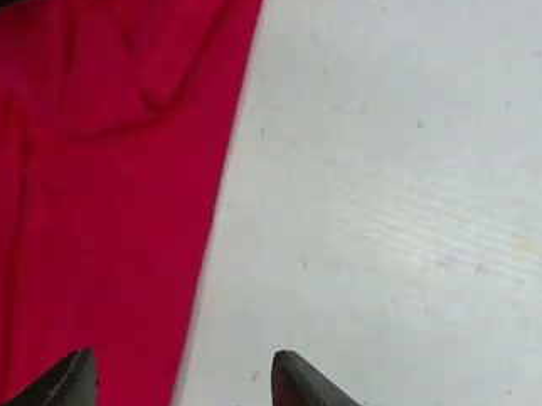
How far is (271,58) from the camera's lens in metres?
0.376

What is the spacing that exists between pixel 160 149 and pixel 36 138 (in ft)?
0.252

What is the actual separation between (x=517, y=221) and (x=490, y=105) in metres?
0.060

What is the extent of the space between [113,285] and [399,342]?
0.159m

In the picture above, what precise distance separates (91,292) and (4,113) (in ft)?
0.389

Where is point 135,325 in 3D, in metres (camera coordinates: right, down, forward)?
(-0.076, 0.069, 0.363)

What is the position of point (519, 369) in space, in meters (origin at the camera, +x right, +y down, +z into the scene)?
(0.123, 0.084, 0.338)

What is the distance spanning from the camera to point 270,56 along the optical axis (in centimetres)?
37.6

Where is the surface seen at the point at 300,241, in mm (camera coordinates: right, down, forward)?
(15, 21, 361)

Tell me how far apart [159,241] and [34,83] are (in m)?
0.117

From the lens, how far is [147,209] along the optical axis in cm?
37.0

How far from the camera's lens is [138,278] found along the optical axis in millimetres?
366

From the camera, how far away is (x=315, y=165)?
365mm

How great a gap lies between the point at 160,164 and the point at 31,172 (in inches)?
3.10

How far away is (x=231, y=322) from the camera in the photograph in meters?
0.361

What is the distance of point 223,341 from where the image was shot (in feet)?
1.181

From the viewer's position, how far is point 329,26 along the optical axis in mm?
373

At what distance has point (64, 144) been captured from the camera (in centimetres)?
37.8
